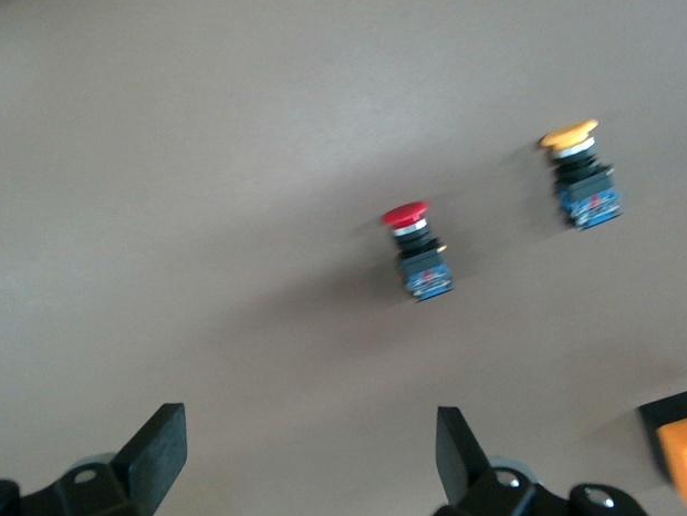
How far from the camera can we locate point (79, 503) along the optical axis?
9.6 centimetres

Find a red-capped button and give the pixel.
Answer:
[419, 255]

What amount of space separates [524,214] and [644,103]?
0.414 feet

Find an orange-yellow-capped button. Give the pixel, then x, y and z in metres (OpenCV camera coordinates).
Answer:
(582, 178), at (0.190, -0.063, 0.338)

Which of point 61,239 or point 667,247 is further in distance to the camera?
point 61,239

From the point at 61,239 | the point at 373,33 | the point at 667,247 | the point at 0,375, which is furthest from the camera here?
the point at 0,375

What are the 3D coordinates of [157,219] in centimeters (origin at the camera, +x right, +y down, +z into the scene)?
(-16.7, -3.4, 38.5)

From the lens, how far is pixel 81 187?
0.381 m

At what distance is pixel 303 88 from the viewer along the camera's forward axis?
0.355 metres

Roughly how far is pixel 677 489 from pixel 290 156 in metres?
0.493

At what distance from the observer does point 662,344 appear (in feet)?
1.272

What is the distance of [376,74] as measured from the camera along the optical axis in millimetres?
350

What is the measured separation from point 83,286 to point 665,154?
1.732 feet

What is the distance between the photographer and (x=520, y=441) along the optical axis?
0.415 m

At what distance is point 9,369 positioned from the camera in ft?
1.390

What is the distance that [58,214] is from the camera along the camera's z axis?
1.272 feet

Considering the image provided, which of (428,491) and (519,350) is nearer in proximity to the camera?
(519,350)

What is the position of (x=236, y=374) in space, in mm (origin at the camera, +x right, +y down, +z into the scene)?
(-104, 113, 414)

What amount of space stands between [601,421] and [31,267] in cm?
56.2
